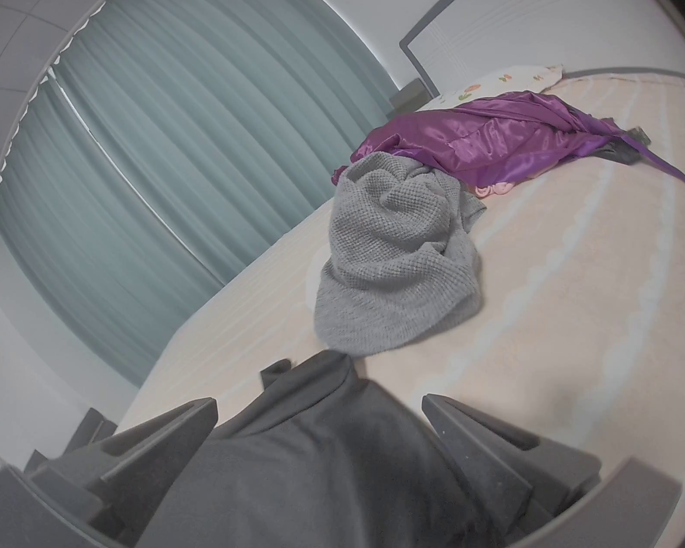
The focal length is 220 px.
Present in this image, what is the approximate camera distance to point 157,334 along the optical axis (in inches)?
55.91

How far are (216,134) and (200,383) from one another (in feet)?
4.39

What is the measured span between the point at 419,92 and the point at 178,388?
1.63 meters

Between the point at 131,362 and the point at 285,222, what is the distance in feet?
6.53

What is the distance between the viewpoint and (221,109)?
101.7cm

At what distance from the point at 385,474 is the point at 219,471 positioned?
0.532 feet

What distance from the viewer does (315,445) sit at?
0.417 feet

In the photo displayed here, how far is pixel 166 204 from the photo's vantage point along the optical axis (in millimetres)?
1125

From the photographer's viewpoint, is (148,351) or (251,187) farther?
(148,351)

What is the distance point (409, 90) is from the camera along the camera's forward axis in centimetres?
111.0

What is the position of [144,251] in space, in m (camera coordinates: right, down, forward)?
(-1.350, -0.178, 1.189)

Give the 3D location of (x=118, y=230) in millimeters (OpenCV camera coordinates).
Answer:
(-1526, -333, 1088)

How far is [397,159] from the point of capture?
0.20m

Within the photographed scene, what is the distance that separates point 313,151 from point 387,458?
1.43 m

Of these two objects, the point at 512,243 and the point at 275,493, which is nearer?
the point at 275,493

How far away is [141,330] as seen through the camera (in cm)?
137.7

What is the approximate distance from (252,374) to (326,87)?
152.9 cm

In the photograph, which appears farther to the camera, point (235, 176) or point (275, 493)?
point (235, 176)

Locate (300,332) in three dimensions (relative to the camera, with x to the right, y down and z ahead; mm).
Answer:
(-52, 73, 271)

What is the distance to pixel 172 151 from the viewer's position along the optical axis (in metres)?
1.02

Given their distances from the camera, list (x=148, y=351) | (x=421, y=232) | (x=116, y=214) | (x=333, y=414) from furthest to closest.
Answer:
1. (x=148, y=351)
2. (x=116, y=214)
3. (x=421, y=232)
4. (x=333, y=414)

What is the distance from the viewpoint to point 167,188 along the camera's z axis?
43.10 inches

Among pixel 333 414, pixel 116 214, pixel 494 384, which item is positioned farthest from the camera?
pixel 116 214
